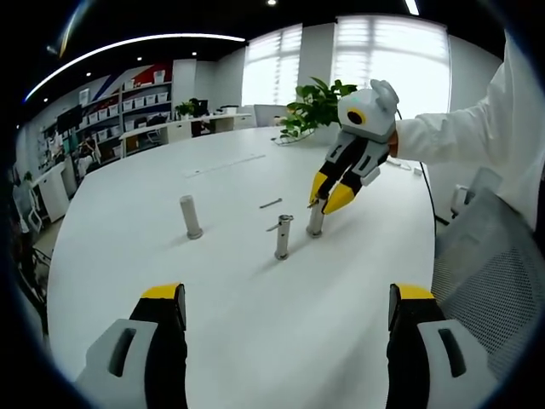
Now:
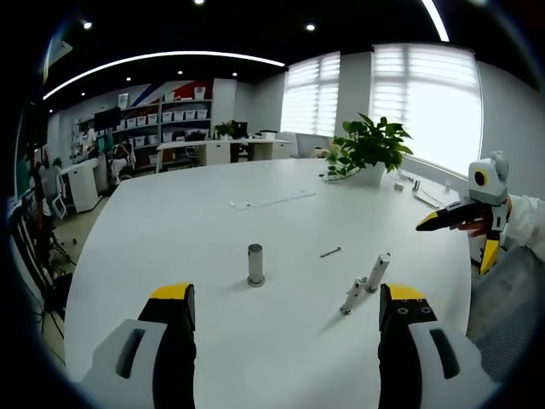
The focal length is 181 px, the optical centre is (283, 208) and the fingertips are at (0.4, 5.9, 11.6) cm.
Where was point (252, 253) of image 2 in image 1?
[183, 205]
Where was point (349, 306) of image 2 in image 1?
[282, 250]
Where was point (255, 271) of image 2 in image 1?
[191, 224]
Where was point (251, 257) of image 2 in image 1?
[184, 210]
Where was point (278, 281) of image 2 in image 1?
[216, 233]
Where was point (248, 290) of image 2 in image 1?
[186, 243]
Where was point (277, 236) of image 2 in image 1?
[221, 195]
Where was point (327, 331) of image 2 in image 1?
[259, 276]
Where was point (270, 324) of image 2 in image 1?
[203, 272]
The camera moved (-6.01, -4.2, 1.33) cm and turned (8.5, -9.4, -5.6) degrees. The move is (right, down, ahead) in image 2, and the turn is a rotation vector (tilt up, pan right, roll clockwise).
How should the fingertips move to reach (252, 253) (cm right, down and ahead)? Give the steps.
In image 1: (183, 205)
Lens distortion: too large to triangulate
Depth by eye: about 22.5 cm
Right of the camera: about -4.1 cm
Down from the camera: about 5.8 cm
From the fingertips = (right, down, depth) - fingertips = (-4.1, 5.8, 22.5) - (0.4, 5.9, 11.6) = (-4.5, -0.1, 10.9) cm
Between the fingers? no
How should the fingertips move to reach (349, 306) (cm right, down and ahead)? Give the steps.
In image 1: (282, 250)
Lens distortion: too large to triangulate
Depth by eye: about 20.0 cm
Right of the camera: about 8.6 cm
Down from the camera: about 12.9 cm
From the fingertips = (right, down, depth) - fingertips = (8.6, 12.9, 20.0) - (0.4, 5.9, 11.6) = (8.2, 7.0, 8.4) cm
Between the fingers? no
